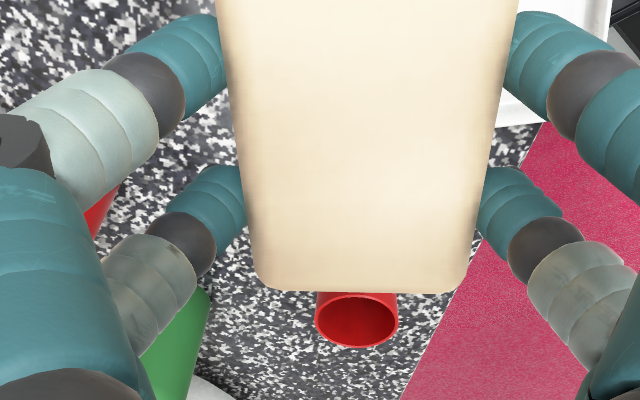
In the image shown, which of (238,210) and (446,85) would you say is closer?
(446,85)

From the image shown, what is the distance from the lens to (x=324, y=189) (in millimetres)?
121

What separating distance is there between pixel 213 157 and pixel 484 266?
133.5 cm

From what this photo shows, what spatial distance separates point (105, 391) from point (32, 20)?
38.8cm

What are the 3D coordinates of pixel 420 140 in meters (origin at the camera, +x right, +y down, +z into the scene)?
(0.020, -0.012, 0.112)

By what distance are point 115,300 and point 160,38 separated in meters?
0.048

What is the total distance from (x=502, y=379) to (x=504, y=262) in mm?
590

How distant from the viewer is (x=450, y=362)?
1.934 meters

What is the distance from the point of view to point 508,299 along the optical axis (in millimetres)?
1711

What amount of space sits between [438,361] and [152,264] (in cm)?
195.1

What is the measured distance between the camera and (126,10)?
0.362 meters

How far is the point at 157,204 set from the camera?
0.468 m

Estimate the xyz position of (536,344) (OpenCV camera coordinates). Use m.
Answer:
(0.702, 0.469, 1.841)

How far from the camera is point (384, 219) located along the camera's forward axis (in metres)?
0.125

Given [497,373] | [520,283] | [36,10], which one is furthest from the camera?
[497,373]

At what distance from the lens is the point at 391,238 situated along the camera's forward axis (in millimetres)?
129

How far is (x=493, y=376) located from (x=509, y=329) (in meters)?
0.263

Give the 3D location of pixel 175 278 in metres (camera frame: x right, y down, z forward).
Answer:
(-0.029, 0.016, 0.112)

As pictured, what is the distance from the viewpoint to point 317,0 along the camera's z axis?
0.095 metres

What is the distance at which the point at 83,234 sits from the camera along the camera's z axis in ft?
0.229

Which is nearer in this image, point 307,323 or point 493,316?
point 307,323

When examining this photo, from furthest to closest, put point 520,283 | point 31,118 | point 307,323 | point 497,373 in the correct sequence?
point 497,373 → point 520,283 → point 307,323 → point 31,118
